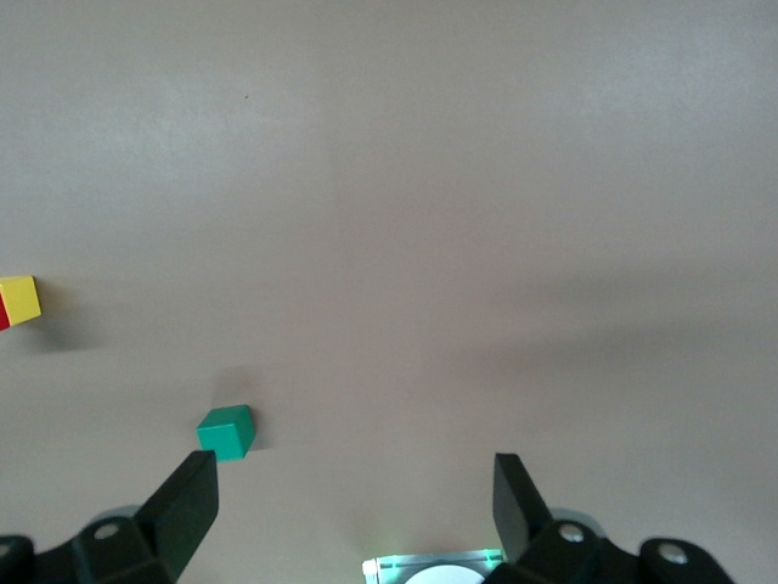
1. Which arrow key, left or right, moves a cursor on this image from the yellow block near <20, 297> toward the green cube near <225, 432>?
right
2. Which side of the green cube near <225, 432> needs a block so the yellow block near <20, 297> can't slide sideways into it, right or left, from the camera's view?
left
